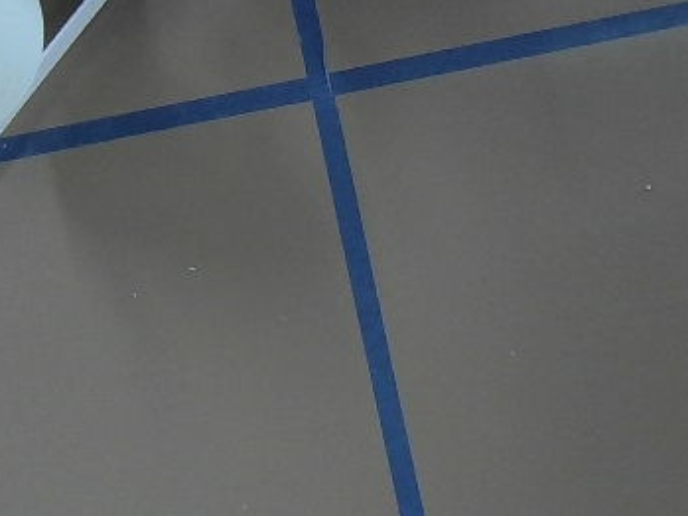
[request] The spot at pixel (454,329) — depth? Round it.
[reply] Around 38cm.
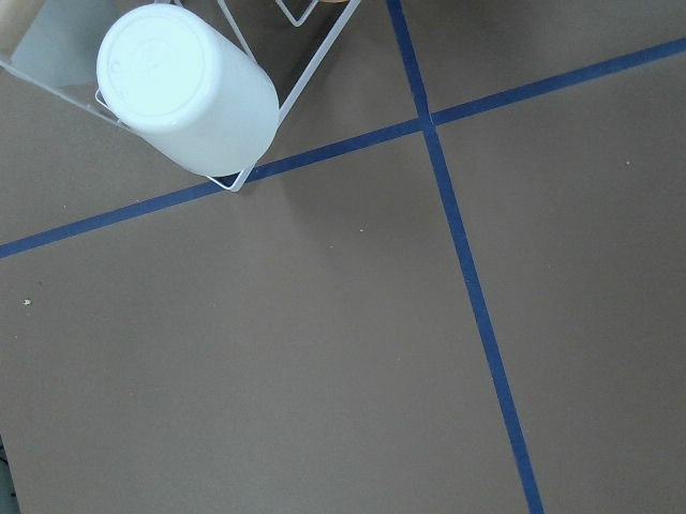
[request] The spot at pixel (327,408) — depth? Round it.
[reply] Around 38cm.
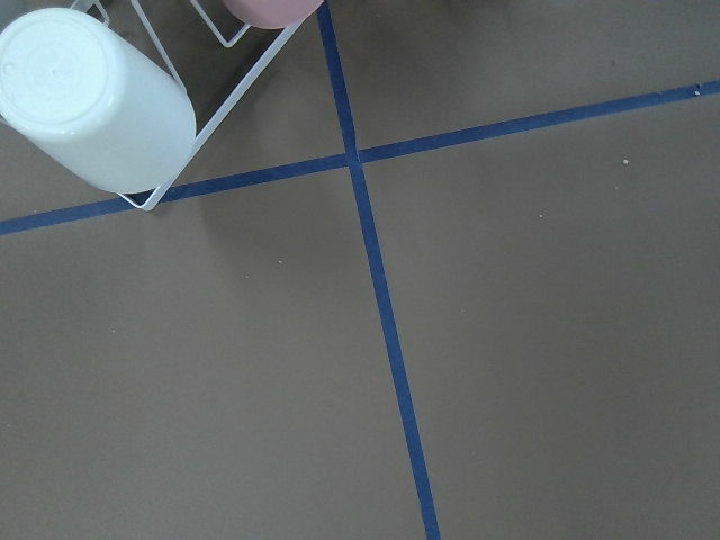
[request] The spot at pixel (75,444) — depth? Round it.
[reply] Around 37cm.
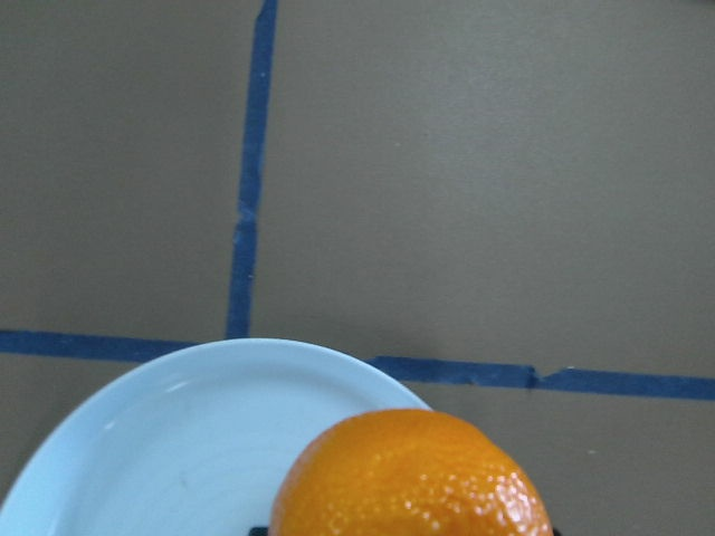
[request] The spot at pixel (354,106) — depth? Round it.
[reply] Around 24cm.
